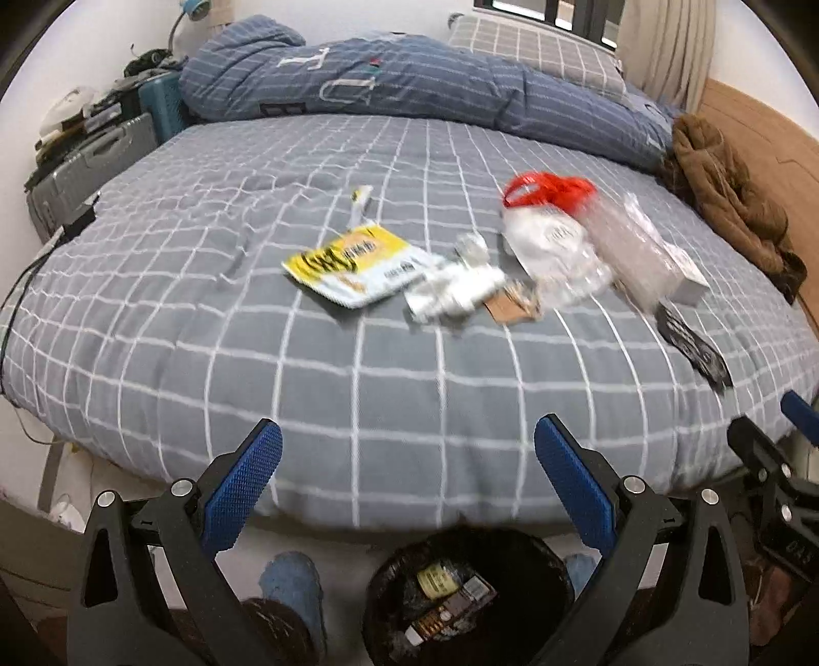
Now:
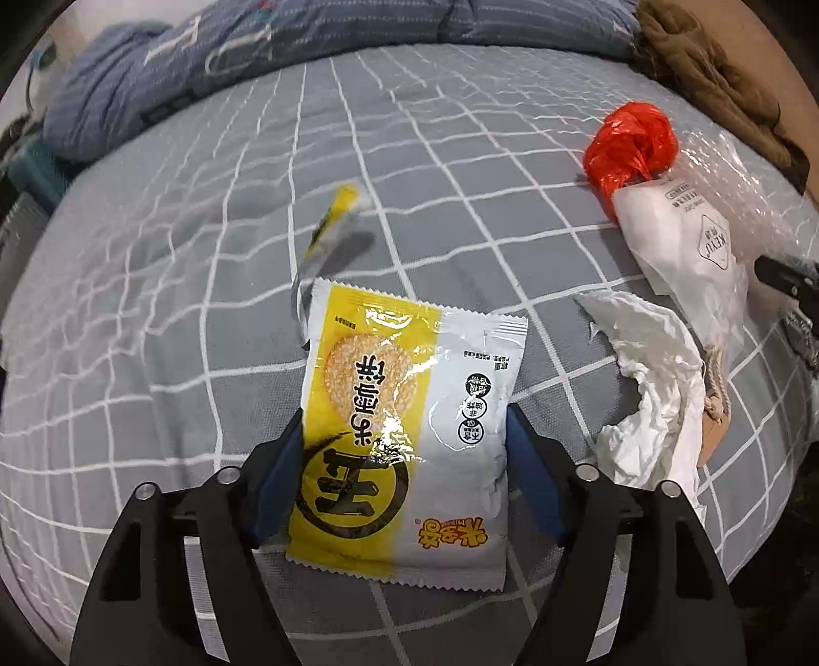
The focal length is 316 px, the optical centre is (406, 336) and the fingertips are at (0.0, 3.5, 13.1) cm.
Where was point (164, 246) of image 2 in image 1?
[268, 184]
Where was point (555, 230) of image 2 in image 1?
[464, 225]
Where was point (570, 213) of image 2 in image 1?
[480, 221]
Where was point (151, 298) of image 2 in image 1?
[254, 200]
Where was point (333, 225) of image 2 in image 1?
[357, 195]
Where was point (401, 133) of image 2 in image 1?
[415, 174]
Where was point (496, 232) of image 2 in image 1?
[431, 219]
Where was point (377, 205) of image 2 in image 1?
[381, 197]
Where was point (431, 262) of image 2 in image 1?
[394, 223]
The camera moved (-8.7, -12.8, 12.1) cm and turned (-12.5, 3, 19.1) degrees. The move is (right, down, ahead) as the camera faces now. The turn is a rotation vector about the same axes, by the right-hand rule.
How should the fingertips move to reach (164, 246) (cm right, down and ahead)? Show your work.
Match in image 1: (268, 184)
Lens distortion: too large to triangulate
Depth: about 16.8 cm
Right of the camera: about -17.2 cm
Down from the camera: about -6.4 cm
From the fingertips = (right, down, depth) - fingertips = (-17.2, -6.4, 16.8) - (0.0, 3.5, 13.1) = (-17.2, -9.9, 3.7) cm
If I closed now, would that point be between the fingertips? no
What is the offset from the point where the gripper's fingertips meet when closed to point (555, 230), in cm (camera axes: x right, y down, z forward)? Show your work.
Match in image 1: (464, 225)
Lens distortion: too large to triangulate
Depth: about 15.1 cm
Right of the camera: about 8.1 cm
Down from the camera: about -5.8 cm
From the fingertips = (right, down, depth) - fingertips = (8.1, -5.8, 15.1) - (0.0, 3.5, 13.1) = (8.1, -9.3, 2.0) cm
If I closed now, would that point be between the fingertips? no
